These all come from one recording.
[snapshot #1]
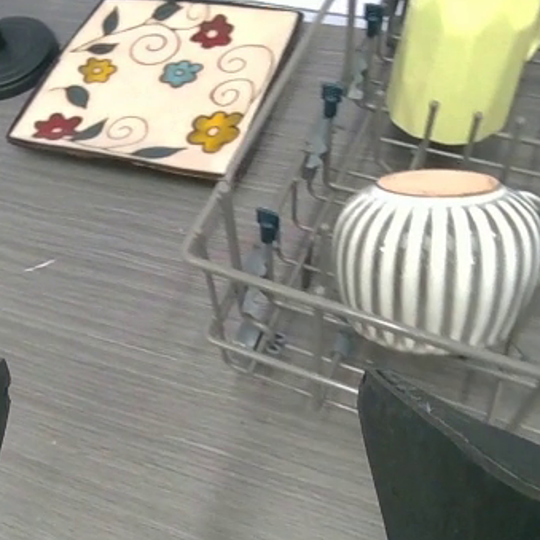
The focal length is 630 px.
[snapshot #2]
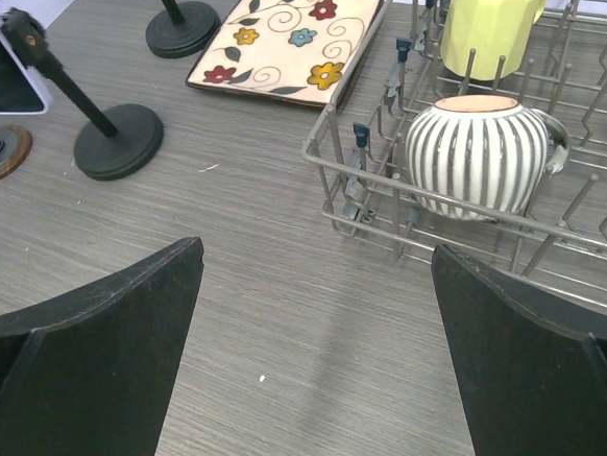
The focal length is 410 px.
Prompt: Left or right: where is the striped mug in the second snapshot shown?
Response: right

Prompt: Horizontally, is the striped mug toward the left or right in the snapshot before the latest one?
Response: right

